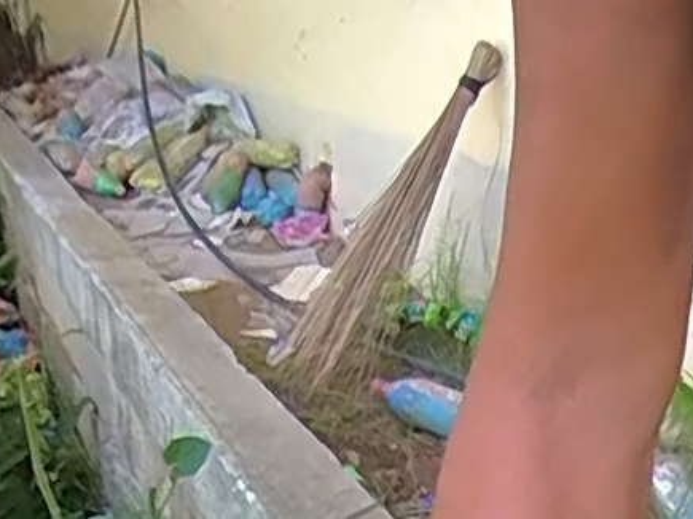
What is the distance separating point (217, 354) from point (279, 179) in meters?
1.174

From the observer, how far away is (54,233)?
235.8 cm

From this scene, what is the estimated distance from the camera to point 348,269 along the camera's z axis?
1.860 metres

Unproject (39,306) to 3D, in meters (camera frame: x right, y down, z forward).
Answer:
(-0.873, 0.133, 2.715)

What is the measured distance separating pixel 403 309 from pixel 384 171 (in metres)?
0.783

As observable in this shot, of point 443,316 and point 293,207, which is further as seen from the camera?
point 293,207

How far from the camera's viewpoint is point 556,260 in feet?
0.958

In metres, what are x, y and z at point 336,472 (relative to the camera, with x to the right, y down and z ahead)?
(-0.013, 0.291, 1.300)

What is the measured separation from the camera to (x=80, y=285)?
2.216 m

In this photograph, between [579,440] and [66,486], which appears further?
[66,486]

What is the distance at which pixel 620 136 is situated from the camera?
0.274 m

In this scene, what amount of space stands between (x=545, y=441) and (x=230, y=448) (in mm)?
1082

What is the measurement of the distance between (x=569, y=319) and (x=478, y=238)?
1.752 meters

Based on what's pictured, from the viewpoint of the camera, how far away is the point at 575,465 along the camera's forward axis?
0.299 m

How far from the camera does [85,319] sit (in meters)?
2.213

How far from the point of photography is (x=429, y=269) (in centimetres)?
210.1

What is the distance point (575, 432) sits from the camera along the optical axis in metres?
0.302

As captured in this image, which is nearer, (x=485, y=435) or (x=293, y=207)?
(x=485, y=435)

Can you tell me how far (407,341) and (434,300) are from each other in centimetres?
19.0

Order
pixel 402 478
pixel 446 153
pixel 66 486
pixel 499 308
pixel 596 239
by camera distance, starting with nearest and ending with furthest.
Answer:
pixel 596 239
pixel 499 308
pixel 402 478
pixel 446 153
pixel 66 486

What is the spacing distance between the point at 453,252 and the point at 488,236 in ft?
0.380

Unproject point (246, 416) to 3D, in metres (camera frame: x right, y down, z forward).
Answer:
(-0.152, 0.238, 1.440)

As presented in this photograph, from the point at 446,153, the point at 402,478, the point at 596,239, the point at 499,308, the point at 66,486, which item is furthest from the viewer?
the point at 66,486
